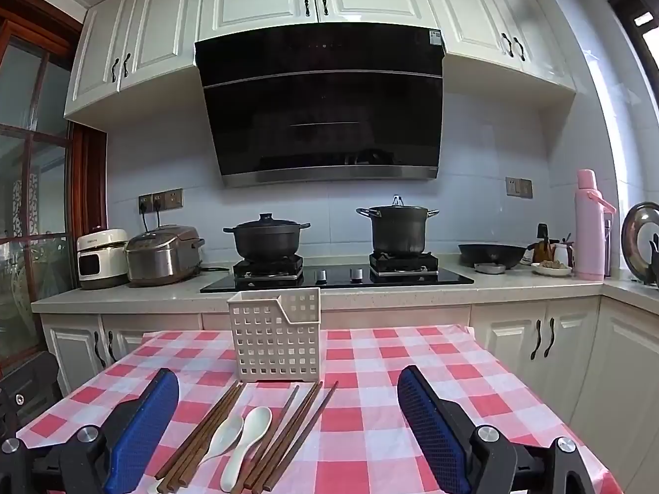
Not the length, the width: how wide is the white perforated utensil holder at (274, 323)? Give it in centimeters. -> 14.2 centimeters
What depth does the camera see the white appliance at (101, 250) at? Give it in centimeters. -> 107.0 centimeters
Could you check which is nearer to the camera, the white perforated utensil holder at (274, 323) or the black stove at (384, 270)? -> The white perforated utensil holder
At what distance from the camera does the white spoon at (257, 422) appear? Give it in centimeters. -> 37.4 centimeters
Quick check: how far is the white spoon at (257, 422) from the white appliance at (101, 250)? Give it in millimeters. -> 1057 millimeters
